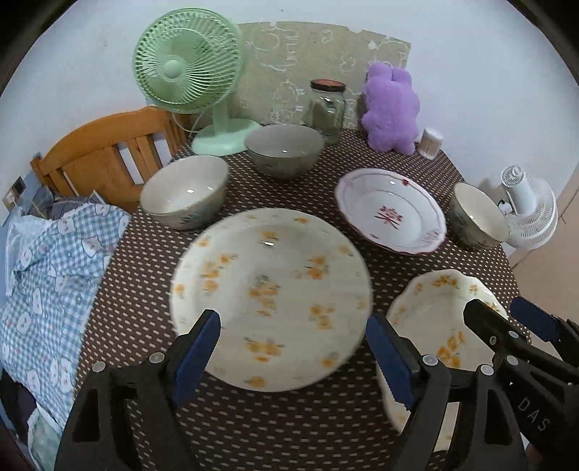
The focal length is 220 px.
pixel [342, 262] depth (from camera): 9.2 in.
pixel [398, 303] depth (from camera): 7.8 in.
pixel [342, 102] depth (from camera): 14.0 in.
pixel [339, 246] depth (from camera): 9.6 in.
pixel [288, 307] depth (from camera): 9.0 in.
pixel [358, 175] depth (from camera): 12.9 in.
